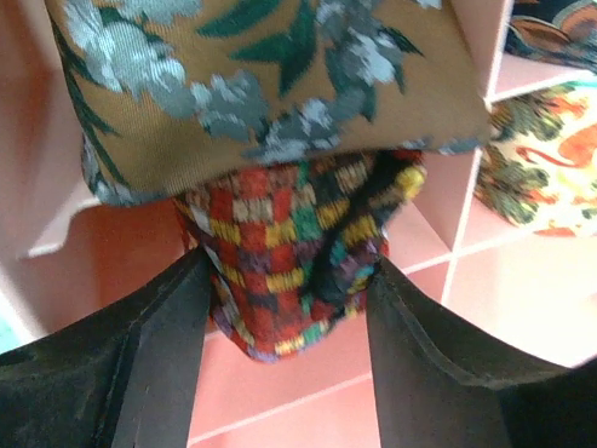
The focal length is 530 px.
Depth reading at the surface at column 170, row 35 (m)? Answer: Maybe 0.074 meters.
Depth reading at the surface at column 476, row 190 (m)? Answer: Maybe 0.185 meters.
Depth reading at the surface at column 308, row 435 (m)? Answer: Maybe 0.253 meters.
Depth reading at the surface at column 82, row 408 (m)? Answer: Maybe 0.065 meters.
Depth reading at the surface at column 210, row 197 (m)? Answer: Maybe 0.114 meters.
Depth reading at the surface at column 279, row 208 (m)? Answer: Maybe 0.113 meters.
